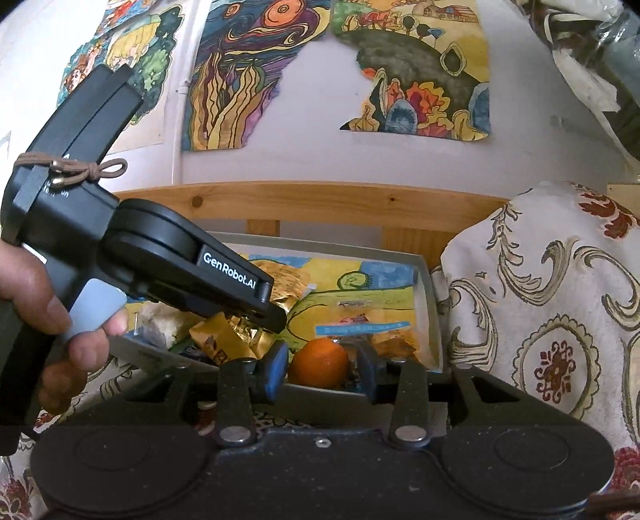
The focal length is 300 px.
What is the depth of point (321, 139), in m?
0.431
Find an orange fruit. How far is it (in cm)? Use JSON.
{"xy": [318, 364], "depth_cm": 14.1}
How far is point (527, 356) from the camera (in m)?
0.159
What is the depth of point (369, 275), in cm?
35.5
